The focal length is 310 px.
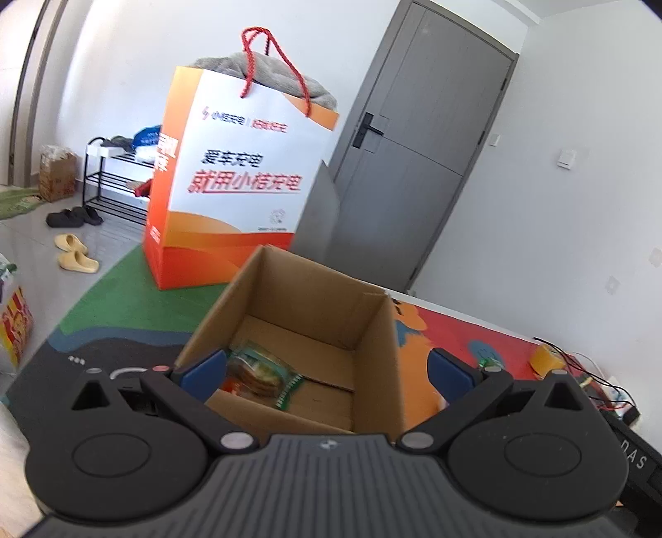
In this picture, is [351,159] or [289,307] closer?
[289,307]

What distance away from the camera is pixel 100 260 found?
1373mm

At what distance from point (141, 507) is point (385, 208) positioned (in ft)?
6.626

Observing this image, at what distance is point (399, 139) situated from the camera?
173.2 cm

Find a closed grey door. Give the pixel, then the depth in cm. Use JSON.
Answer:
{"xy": [418, 157], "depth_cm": 178.7}

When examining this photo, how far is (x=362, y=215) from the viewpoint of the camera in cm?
197.2

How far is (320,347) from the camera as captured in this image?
37.4cm

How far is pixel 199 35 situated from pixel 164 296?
6.280 ft

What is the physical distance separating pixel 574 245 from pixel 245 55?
3.984 feet

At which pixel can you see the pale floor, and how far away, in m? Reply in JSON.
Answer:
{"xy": [83, 282], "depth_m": 1.188}

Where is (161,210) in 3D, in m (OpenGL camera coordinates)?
(-0.191, 0.077, -0.313)

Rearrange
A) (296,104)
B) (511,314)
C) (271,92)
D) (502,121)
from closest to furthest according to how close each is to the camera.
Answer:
(271,92)
(296,104)
(511,314)
(502,121)

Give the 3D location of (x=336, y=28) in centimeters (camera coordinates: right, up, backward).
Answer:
(5.4, 146.9, -138.3)

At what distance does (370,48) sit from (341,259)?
141.9 centimetres

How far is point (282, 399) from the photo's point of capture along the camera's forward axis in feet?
0.884

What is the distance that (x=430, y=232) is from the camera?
2.033 metres

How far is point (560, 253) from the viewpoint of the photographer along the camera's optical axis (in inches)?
37.84

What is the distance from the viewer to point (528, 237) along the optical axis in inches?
46.25

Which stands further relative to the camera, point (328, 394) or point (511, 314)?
point (511, 314)

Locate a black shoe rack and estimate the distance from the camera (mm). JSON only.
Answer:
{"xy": [114, 182], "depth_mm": 1791}
